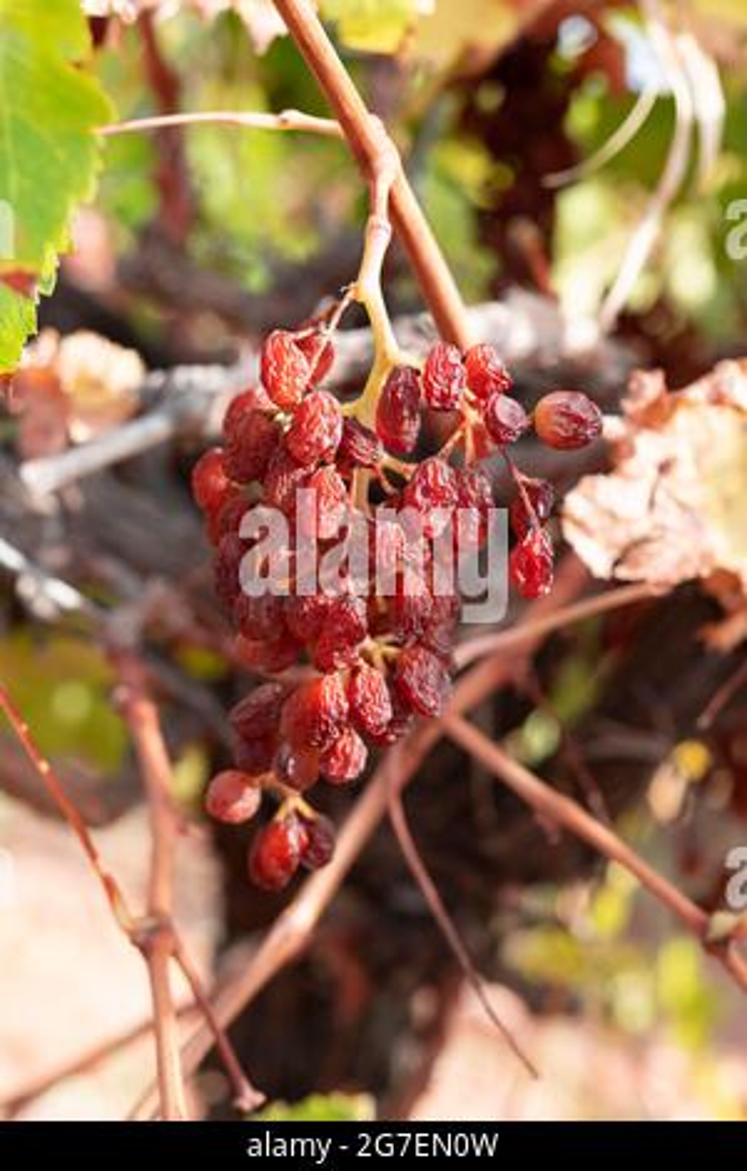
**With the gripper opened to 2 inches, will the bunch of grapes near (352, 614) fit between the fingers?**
no

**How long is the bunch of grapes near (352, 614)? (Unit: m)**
0.129 metres

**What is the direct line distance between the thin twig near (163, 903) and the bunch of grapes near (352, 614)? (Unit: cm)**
15.6 centimetres

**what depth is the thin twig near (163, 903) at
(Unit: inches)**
29.5 inches

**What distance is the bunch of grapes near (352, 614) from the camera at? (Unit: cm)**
62.5 centimetres

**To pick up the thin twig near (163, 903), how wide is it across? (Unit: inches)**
0.3 inches

